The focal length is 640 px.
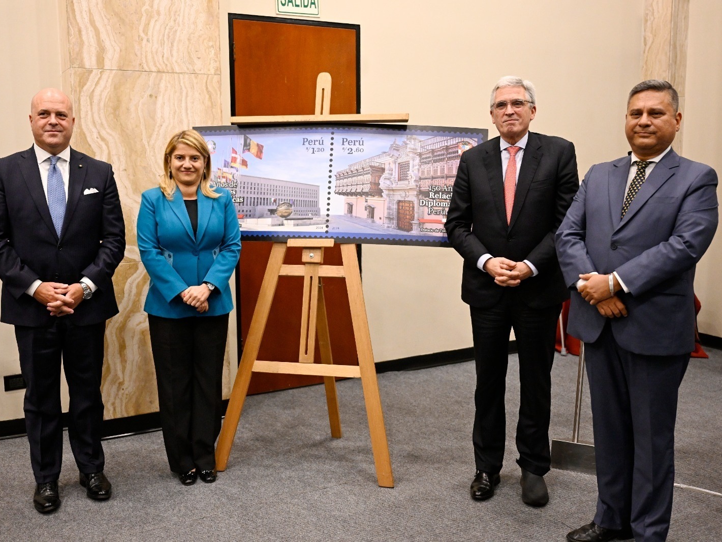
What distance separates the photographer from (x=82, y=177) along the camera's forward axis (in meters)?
2.72

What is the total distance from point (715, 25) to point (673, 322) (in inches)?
169

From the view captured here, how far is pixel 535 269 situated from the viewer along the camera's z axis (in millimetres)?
2581

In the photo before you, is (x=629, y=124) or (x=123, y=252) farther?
(x=123, y=252)

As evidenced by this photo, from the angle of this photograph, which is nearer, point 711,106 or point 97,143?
point 97,143

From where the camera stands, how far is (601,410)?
92.0 inches

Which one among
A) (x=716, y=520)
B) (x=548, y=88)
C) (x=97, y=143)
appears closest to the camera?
(x=716, y=520)

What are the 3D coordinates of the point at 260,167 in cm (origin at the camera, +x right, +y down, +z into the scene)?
(-48, -50, 308)

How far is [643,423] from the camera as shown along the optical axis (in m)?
2.21

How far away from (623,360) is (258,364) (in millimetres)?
1626

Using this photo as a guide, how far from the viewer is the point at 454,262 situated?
16.6 feet

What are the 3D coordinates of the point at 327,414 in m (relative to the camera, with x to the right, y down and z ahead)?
(-0.20, 0.87, 3.89)

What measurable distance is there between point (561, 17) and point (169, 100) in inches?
135

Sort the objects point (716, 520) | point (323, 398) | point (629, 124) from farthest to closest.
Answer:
point (323, 398) > point (716, 520) > point (629, 124)

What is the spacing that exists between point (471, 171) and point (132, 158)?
6.07 feet

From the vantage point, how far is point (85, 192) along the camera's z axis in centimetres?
271

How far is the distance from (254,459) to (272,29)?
2.66 metres

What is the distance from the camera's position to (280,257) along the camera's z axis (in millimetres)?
3054

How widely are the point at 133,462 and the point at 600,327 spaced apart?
90.5 inches

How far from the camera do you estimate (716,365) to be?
493cm

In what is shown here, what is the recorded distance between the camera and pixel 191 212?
9.44ft

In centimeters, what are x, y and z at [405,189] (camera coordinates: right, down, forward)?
(21, -38, 302)
